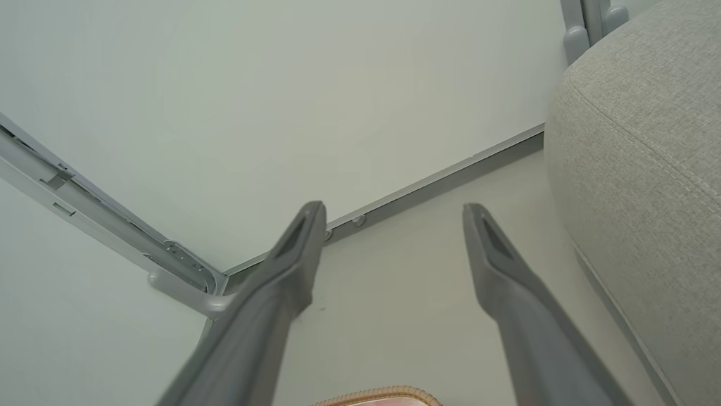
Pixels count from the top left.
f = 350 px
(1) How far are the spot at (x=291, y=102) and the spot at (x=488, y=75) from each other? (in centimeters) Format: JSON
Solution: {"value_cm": 35.8}
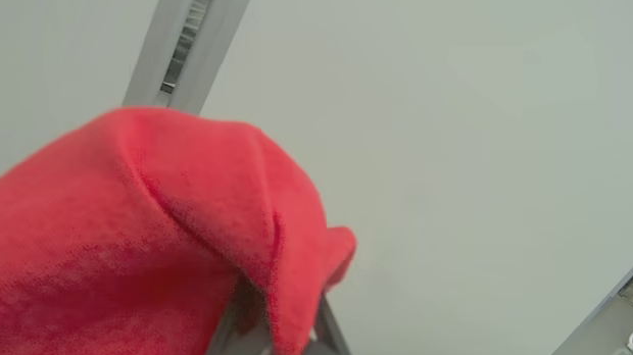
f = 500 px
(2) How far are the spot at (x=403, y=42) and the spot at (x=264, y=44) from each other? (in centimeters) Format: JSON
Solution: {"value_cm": 17.6}
